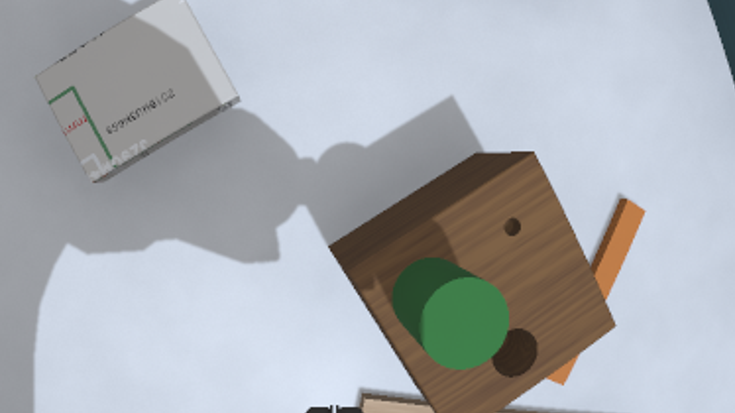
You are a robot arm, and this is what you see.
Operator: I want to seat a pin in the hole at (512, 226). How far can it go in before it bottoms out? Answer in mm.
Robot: 6 mm.
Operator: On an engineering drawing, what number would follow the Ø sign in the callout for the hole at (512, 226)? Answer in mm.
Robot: 6 mm.
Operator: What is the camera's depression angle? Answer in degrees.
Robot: 79 deg.
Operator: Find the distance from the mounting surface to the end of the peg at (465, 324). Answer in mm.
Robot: 32 mm.
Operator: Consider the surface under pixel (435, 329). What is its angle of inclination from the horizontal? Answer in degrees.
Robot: 0 deg.
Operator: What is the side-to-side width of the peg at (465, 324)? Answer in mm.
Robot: 24 mm.
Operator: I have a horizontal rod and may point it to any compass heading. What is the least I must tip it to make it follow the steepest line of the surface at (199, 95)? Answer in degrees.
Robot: 0 deg.
